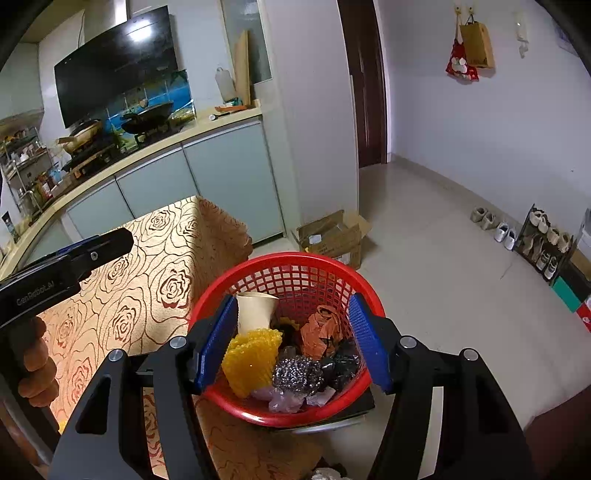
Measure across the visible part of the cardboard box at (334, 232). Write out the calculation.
Physical span ≈ 26.3 cm
Edge pixels: (306, 223), (361, 242)
Span in the image = √((361 − 306)² + (242 − 223)²) = 58 px
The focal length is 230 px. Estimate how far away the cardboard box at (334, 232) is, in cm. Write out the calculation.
Depth = focal length × physical span ÷ span in the image = 230 × 26.3 ÷ 58 = 104.3 cm
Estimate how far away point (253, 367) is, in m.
0.196
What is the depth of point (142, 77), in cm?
85.8
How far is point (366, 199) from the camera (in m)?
1.603
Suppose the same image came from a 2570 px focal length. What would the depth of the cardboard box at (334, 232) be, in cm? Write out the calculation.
Depth = focal length × physical span ÷ span in the image = 2570 × 26.3 ÷ 58 = 1165.4 cm
